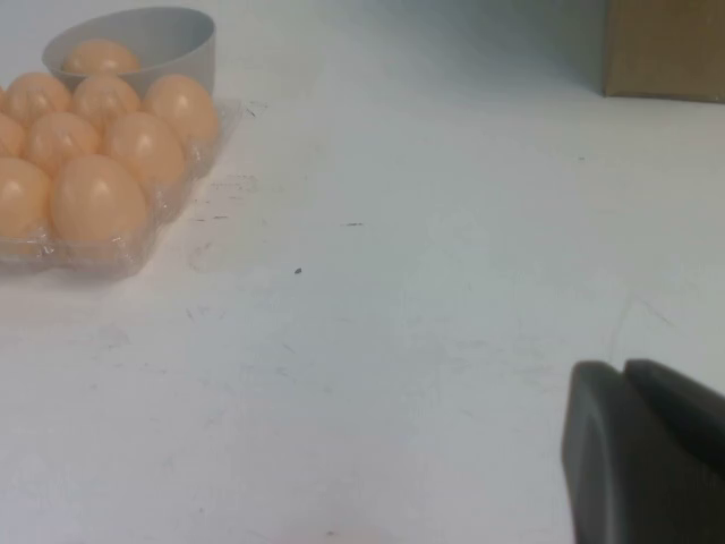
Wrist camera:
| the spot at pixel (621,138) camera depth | 16.1 in. |
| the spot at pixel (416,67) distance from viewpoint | 20.1 in. |
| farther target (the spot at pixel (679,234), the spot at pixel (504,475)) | The spot at pixel (679,234). |
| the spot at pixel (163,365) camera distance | 12.1 in. |
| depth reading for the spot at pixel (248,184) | 16.3 in. |
